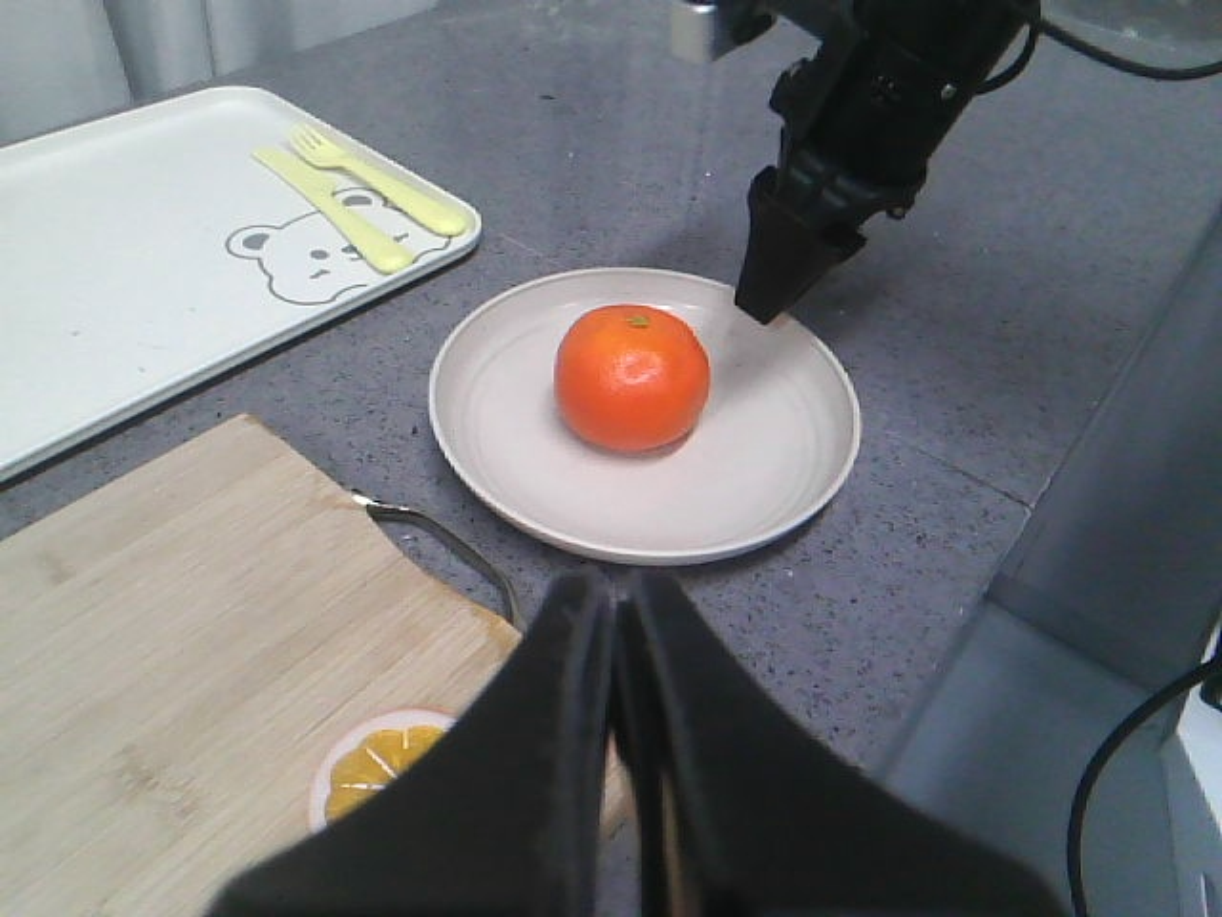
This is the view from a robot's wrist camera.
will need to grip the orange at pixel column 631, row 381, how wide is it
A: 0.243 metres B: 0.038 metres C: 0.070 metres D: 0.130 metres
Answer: C
